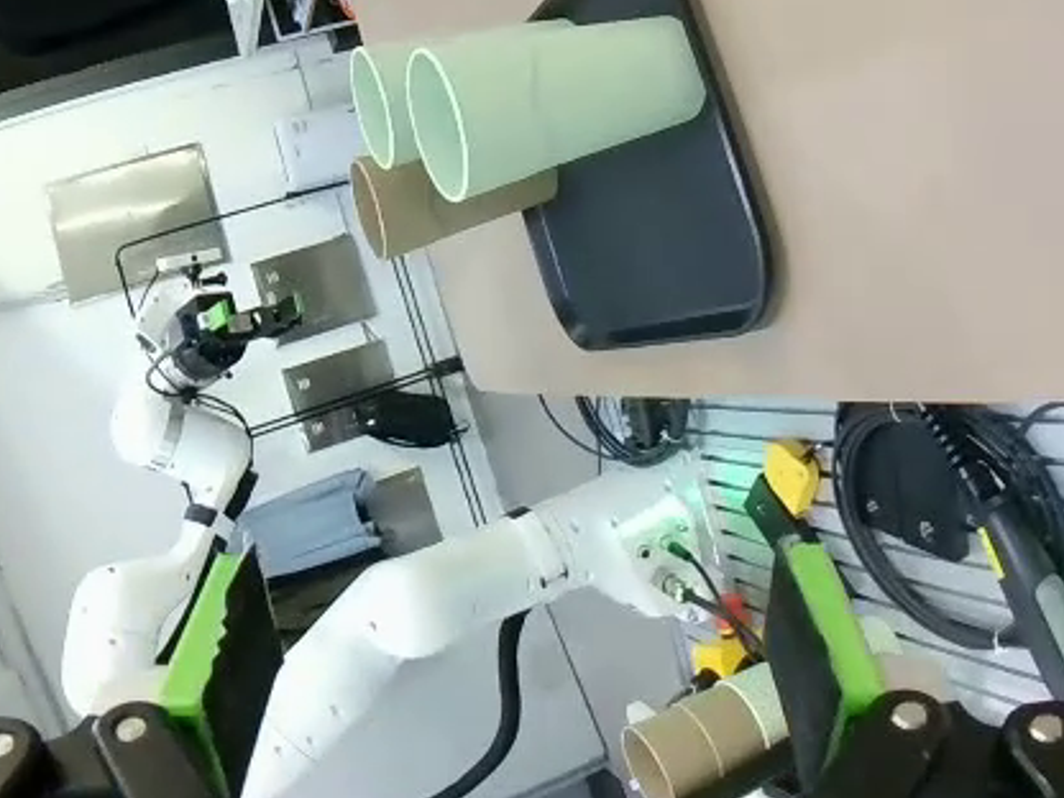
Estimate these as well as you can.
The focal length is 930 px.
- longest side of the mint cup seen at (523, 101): 169 millimetres.
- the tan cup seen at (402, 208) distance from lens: 704 millimetres.
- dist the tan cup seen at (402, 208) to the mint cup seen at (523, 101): 247 millimetres.
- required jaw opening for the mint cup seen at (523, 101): 79 millimetres.
